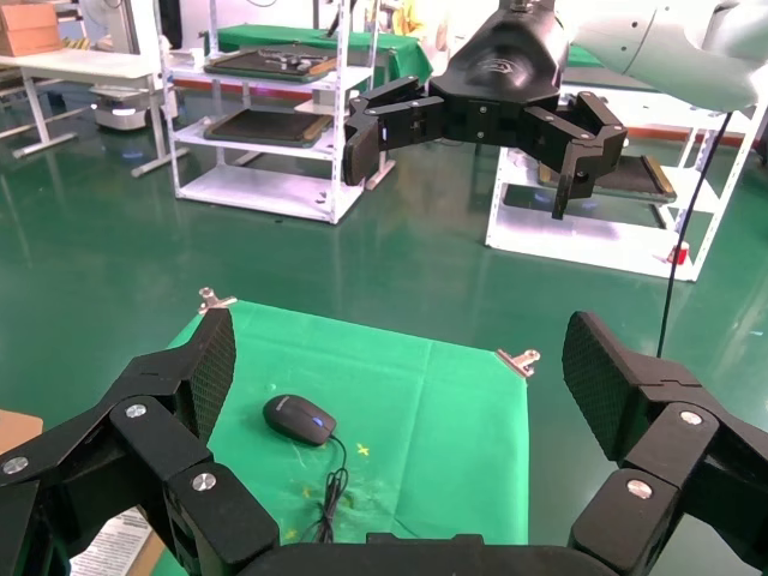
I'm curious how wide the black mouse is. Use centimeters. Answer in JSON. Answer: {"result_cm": 5.7}
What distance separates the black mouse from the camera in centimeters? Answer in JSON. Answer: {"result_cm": 71.8}
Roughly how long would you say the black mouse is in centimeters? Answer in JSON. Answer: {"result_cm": 9.9}
